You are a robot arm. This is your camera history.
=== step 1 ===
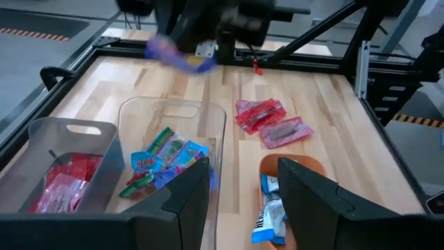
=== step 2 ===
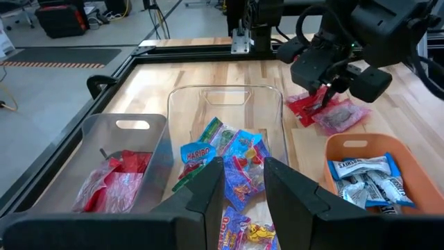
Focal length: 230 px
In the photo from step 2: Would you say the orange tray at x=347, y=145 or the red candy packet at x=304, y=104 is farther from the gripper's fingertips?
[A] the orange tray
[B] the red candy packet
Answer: [B] the red candy packet
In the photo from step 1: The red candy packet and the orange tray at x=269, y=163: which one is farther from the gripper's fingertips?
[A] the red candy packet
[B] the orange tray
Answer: [A] the red candy packet
